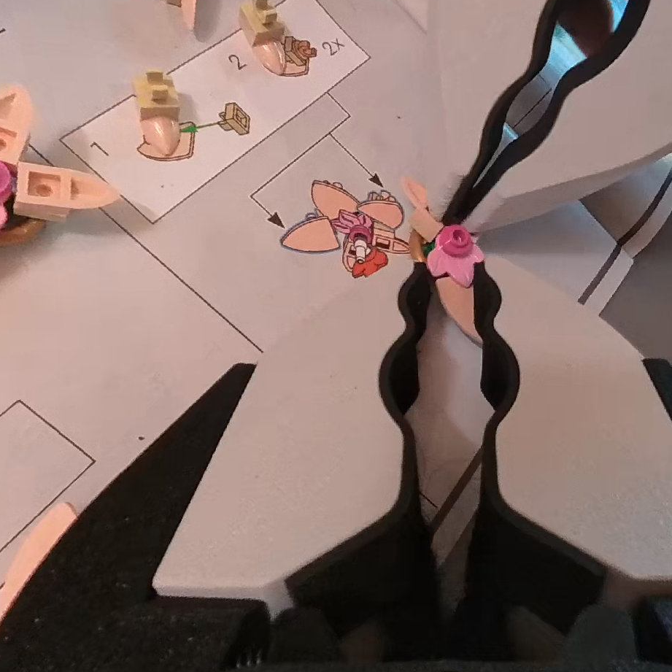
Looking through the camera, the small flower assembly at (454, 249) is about 13.9 cm away.
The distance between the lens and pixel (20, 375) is 12.4 cm.
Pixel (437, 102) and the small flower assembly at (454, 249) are 3.5 cm apart.
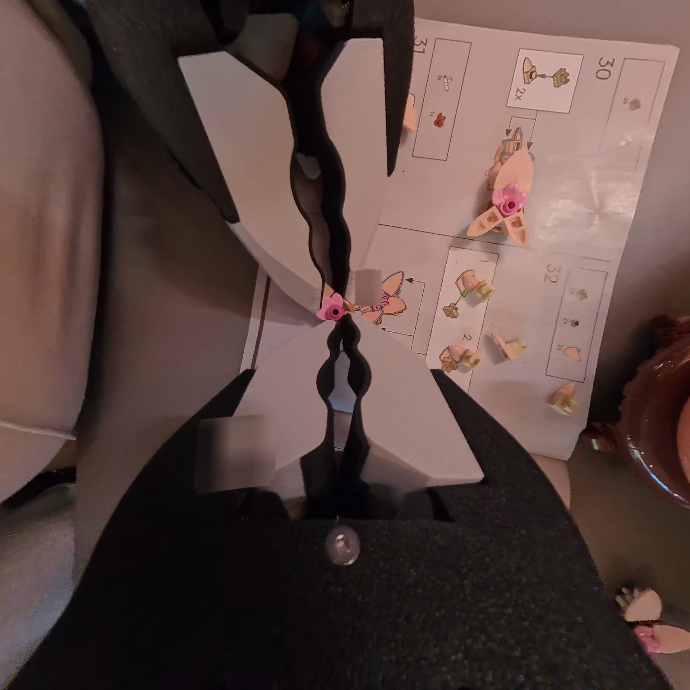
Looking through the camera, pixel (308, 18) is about 8.8 cm away.
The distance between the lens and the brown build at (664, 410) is 11.9 cm.
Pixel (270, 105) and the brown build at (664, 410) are 18.6 cm apart.
